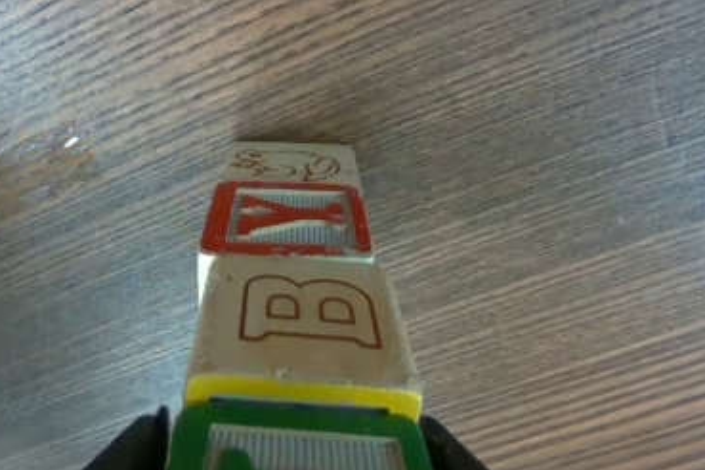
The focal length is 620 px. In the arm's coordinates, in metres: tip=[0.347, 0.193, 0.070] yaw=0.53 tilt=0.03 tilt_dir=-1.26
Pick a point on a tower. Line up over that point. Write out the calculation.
Tower: at (285, 325)
Spot straight below the gripper: (291, 216)
Error right in the image ≈ -0.001 m
Error up in the image ≈ 0.022 m, after correcting for the viewing angle (in raw pixels, the point is below the landing spot)
Image right, in the arm's axes = (cos(yaw), sin(yaw)) = (cos(0.53), sin(0.53)) = (0.863, 0.506)
Image up, in the arm's axes = (-sin(yaw), cos(yaw)) = (-0.506, 0.863)
Move = error right * image right + error up * image up = -0.001 * (0.863, 0.506) + 0.022 * (-0.506, 0.863) = (-0.012, 0.018) m
New position = tip + move = (0.347, 0.193) + (-0.012, 0.018) = (0.335, 0.211) m
Length of the move = sqrt((-0.012)^2 + 0.018^2) = 0.022 m
Lined up already (within 0.02 m)? 0.022 >= 0.02, so no
